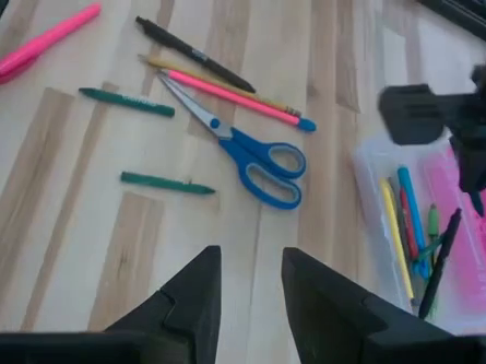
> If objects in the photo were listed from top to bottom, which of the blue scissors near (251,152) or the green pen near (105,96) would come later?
the blue scissors
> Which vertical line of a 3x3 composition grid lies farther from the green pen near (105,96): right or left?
right
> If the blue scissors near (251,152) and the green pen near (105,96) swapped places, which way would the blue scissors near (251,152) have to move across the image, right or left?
left
